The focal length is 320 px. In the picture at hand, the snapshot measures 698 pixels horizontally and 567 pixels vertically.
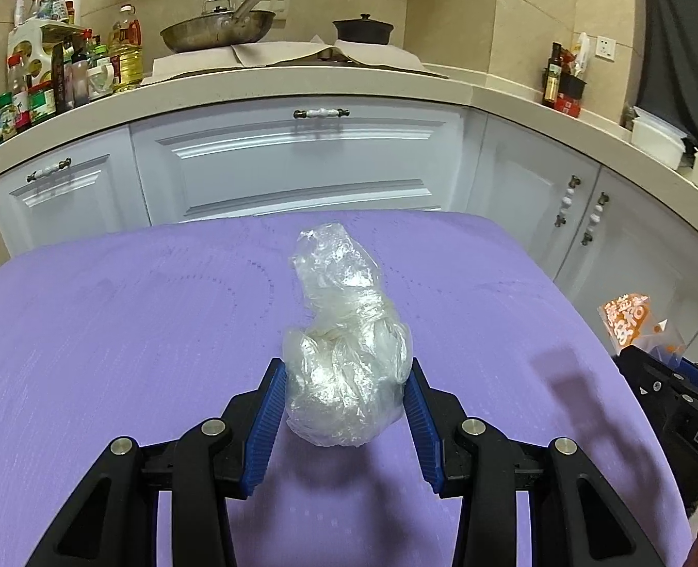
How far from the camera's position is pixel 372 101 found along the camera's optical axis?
624 millimetres

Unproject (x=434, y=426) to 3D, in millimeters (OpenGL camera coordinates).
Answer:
(23, -38, -77)

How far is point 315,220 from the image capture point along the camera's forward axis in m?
0.370

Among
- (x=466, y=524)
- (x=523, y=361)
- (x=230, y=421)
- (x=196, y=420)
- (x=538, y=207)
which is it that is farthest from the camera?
(x=538, y=207)

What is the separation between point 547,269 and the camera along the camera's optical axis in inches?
24.97

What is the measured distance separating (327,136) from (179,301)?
529 mm

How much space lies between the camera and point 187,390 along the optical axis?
186 mm

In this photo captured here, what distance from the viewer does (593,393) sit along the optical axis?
0.632 ft

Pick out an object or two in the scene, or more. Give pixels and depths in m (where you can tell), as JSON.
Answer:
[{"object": "purple worktop", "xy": [86, 368], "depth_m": 0.183}, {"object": "crumpled clear plastic bag", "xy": [347, 368]}]

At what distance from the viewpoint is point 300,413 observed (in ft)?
0.344

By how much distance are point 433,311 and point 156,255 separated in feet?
0.947

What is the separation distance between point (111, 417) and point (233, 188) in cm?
56.6

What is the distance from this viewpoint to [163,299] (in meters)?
0.252

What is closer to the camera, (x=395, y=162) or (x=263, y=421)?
(x=263, y=421)

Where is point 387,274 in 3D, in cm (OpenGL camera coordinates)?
(3.5, 0.8, -29.4)

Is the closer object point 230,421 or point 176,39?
point 230,421

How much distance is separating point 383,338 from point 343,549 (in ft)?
0.382

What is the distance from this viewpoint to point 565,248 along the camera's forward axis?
57.3 cm
